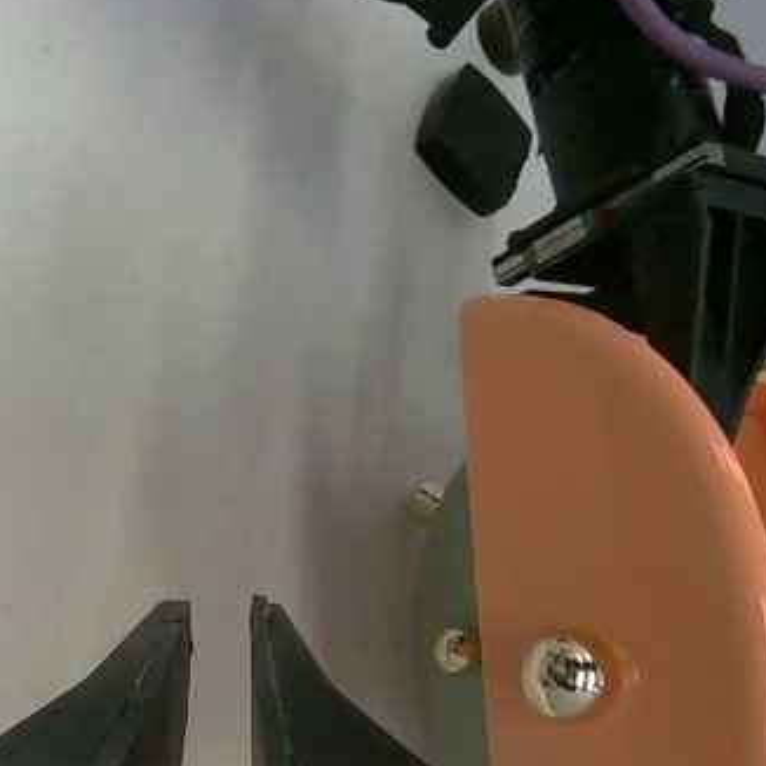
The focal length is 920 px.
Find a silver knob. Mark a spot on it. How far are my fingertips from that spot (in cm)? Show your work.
Where the fingertips would meet: pixel (217, 626), depth ≈ 14.9 cm
Silver knob: pixel (567, 673), depth ≈ 22.5 cm
Ahead = object depth − fingertip depth = 22.5 − 14.9 = 7.6 cm
Right of the fingertips ≈ 8.2 cm
Down from the fingertips ≈ 2.0 cm
Distance = √(ahead² + right² + down²) = √(7.6² + 8.2² + 2.0²) = 11.4 cm
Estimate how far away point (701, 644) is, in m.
0.207
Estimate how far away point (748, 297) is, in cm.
27.8
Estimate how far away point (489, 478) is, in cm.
25.5
